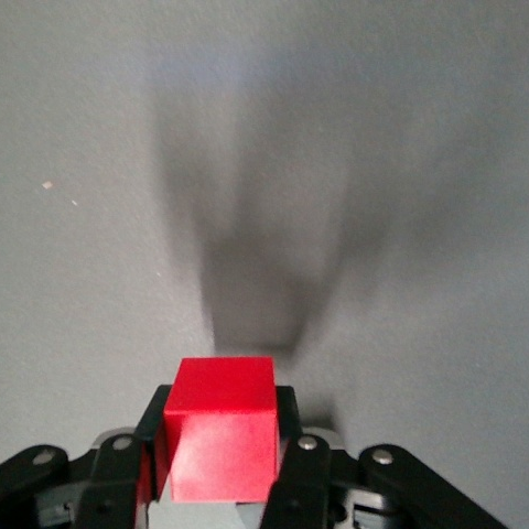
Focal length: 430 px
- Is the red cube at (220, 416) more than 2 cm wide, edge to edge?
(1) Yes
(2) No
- 1
